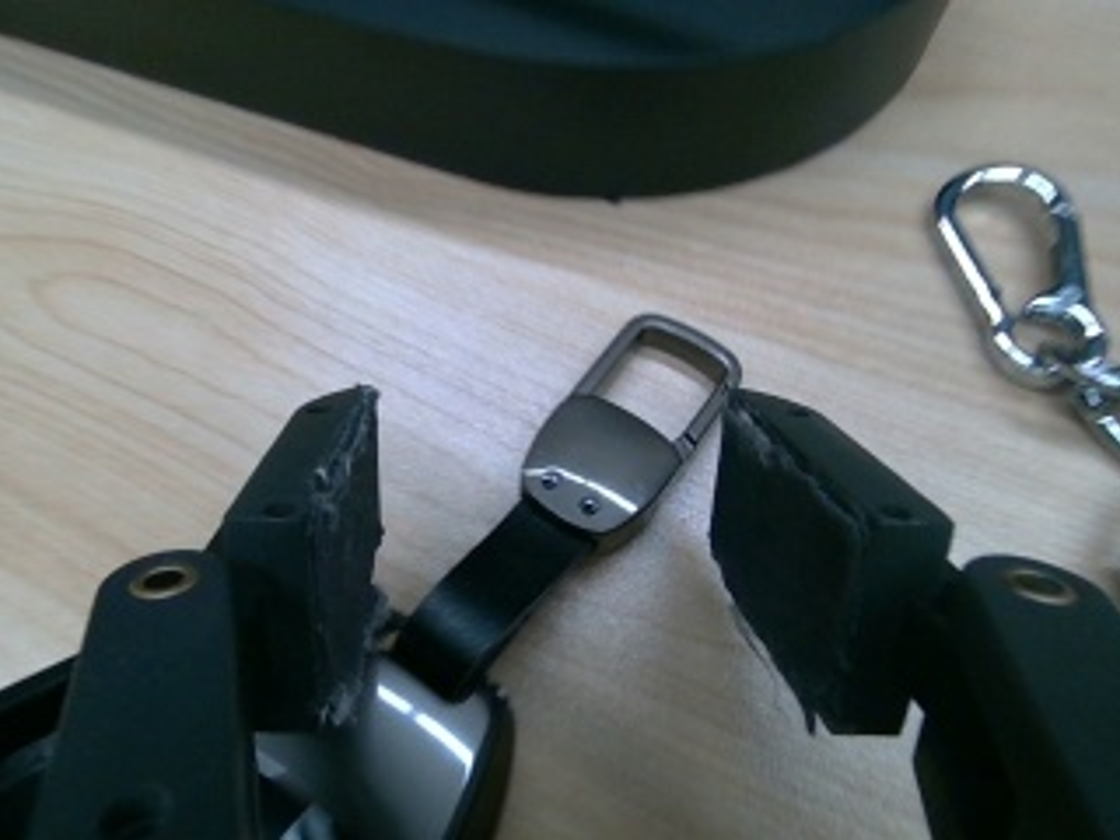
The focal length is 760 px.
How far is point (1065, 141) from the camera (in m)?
0.151
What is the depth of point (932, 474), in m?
0.119
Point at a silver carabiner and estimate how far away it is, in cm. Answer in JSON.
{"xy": [1062, 309], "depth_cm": 12.6}
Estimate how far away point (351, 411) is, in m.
0.090
